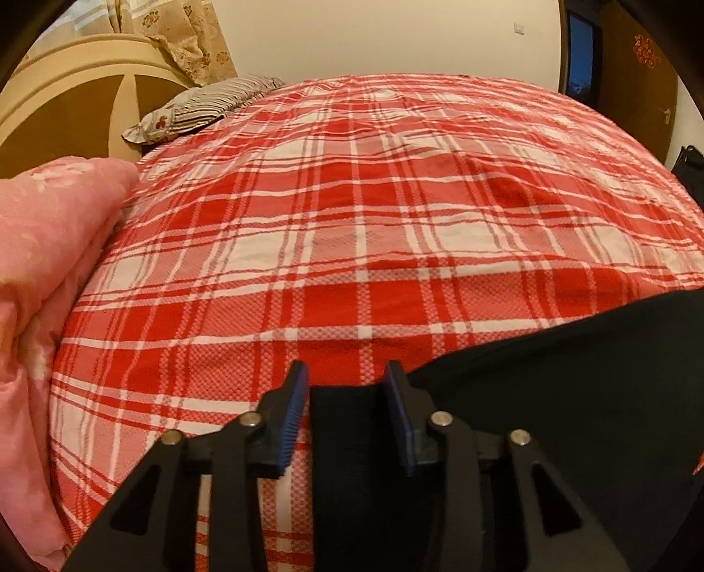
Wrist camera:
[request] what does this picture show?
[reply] a gripper's two jaws are over a bed with a red and white plaid cover, with a black cloth item in front, a pink blanket on the left and a striped pillow near the headboard.
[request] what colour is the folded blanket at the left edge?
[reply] pink
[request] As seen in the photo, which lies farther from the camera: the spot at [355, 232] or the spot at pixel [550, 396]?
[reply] spot at [355, 232]
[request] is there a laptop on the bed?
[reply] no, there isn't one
